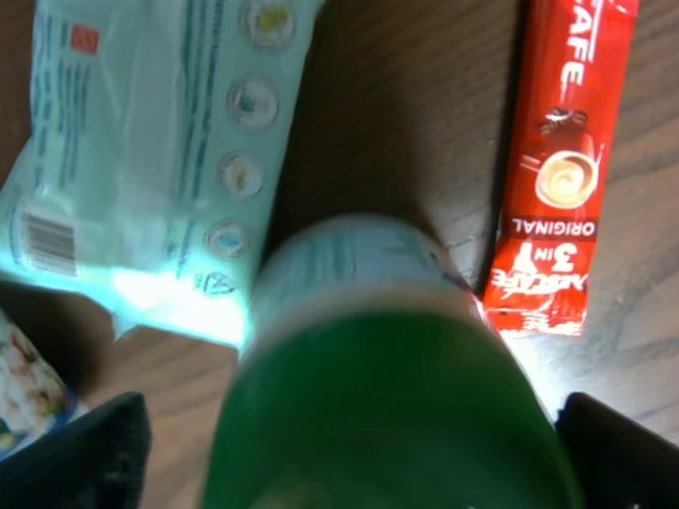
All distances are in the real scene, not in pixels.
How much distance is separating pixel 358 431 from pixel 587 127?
107mm

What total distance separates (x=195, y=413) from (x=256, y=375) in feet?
0.329

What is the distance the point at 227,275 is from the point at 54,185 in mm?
48

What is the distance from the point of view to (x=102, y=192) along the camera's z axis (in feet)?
0.376

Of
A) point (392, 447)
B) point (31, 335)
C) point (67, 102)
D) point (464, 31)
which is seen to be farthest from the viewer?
point (31, 335)

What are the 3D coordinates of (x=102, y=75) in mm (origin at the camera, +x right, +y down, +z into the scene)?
(-54, -40, 105)

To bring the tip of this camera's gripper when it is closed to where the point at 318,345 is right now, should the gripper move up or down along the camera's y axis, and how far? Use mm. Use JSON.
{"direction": "up", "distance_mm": 18}

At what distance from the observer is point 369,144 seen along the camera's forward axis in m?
0.139

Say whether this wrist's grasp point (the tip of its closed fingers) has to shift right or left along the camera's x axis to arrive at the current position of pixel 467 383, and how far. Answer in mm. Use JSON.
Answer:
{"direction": "right", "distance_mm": 19}

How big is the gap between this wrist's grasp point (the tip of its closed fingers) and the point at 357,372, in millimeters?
26

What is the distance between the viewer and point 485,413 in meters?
0.069

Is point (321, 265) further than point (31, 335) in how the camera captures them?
No

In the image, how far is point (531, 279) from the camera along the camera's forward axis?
0.451 ft

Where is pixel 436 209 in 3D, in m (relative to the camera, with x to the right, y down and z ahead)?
(0.031, -0.014, 0.144)

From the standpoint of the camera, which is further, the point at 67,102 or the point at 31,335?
the point at 31,335

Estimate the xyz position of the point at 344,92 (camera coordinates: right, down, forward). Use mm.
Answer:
(2, -47, 134)

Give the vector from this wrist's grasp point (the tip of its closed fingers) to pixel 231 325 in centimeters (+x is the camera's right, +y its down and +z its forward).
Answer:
(-3.6, -1.1, 5.0)

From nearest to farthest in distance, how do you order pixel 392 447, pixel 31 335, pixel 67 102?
pixel 392 447, pixel 67 102, pixel 31 335

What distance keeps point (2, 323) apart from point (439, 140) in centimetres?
14.2

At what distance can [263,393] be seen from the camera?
0.260 ft

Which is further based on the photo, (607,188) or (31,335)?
(31,335)

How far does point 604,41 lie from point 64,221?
5.83 inches

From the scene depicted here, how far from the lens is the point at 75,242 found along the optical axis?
0.122 m

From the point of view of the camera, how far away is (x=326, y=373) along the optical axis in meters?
0.075

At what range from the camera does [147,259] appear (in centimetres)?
12.6

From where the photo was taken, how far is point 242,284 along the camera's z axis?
0.448ft
